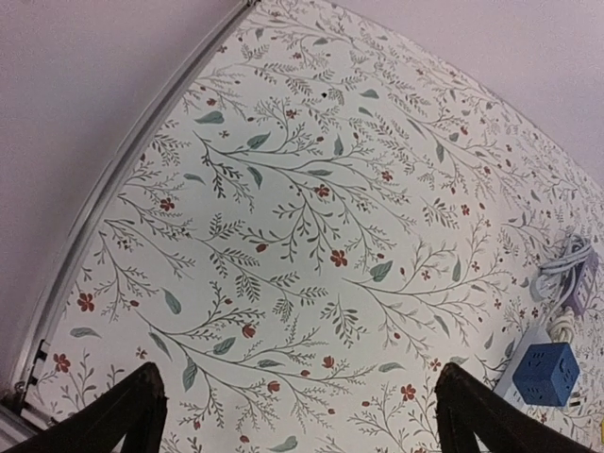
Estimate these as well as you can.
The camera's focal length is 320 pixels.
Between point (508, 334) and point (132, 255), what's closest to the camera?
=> point (132, 255)
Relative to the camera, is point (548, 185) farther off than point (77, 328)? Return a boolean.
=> true
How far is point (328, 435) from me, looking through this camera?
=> 10.2 inches
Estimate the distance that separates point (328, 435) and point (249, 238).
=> 8.2 inches
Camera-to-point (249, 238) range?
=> 12.1 inches
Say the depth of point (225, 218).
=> 12.1 inches
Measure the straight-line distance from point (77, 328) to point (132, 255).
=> 3.5 inches
